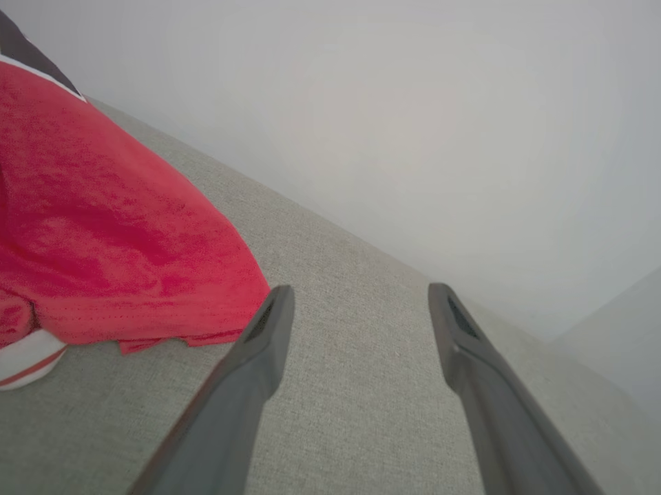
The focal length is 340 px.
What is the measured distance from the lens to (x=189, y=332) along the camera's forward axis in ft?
0.69

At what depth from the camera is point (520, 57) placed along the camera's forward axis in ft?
1.36

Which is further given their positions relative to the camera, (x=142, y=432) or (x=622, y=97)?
(x=622, y=97)

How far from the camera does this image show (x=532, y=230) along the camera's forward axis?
566 millimetres

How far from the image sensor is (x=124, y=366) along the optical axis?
19.7cm

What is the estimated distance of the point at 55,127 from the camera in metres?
0.15

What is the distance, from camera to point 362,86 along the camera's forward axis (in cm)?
46.7

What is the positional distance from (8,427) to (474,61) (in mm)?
541

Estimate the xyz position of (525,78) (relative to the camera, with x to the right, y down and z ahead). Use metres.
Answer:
(0.266, -0.232, 0.430)

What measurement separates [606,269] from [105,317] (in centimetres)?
77.2

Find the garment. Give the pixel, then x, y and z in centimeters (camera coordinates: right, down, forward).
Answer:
[65, 226], at (-12.8, -1.0, 17.4)

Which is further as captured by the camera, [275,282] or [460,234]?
[460,234]

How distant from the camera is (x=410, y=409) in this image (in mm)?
257

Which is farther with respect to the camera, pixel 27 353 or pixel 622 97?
pixel 622 97

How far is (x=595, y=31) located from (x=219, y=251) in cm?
53.0

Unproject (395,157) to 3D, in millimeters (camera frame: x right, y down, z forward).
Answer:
(101, -141, 518)

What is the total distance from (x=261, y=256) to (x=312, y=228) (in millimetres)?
89

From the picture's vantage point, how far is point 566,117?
0.45m
